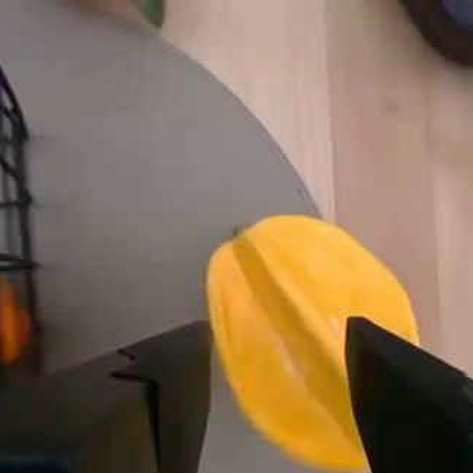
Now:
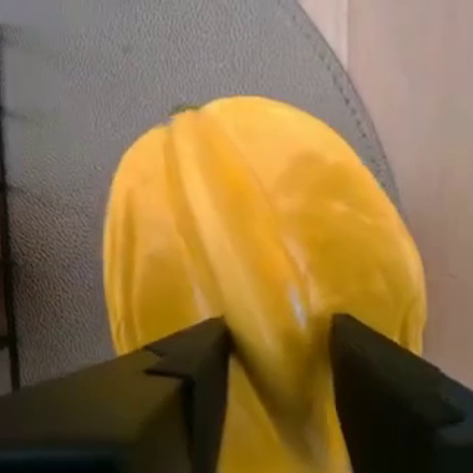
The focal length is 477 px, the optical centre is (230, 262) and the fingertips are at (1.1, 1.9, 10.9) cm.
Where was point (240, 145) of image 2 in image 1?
[288, 247]
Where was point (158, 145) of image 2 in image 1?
[231, 252]
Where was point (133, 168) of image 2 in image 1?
[220, 267]
